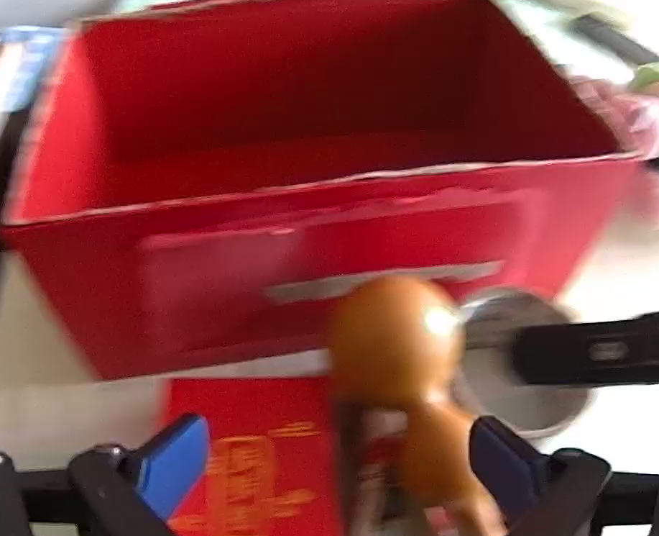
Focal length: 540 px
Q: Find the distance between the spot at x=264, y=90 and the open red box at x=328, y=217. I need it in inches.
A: 7.6 inches.
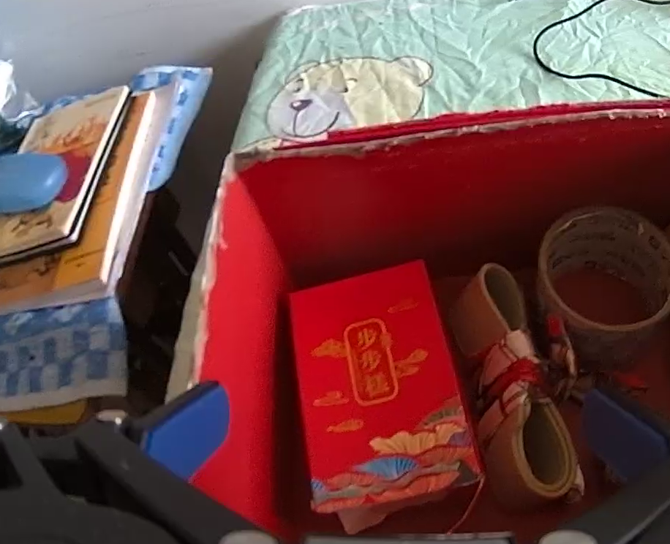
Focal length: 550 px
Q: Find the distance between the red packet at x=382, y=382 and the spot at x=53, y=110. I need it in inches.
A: 20.5 inches.
